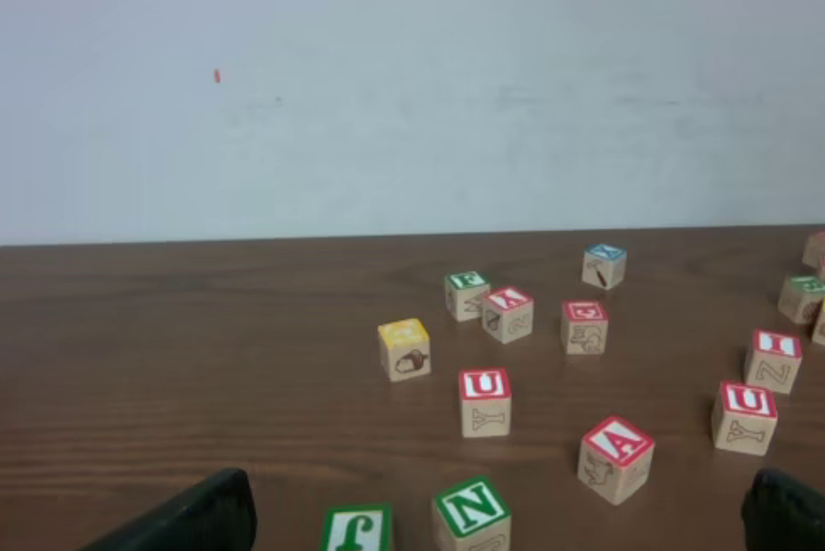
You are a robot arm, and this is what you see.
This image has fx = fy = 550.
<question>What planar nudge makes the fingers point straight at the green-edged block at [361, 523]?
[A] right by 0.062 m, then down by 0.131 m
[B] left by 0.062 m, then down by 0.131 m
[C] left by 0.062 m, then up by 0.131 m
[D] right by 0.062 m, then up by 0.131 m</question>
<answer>B</answer>
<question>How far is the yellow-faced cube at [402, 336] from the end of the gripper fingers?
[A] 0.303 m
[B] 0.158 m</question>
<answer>A</answer>
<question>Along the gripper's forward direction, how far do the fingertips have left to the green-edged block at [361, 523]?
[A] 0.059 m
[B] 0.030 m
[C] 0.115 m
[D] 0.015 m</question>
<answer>C</answer>
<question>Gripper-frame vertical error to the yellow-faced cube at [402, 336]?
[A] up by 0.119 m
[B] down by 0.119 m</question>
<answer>B</answer>
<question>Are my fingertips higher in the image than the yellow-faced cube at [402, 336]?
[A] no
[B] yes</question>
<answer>A</answer>
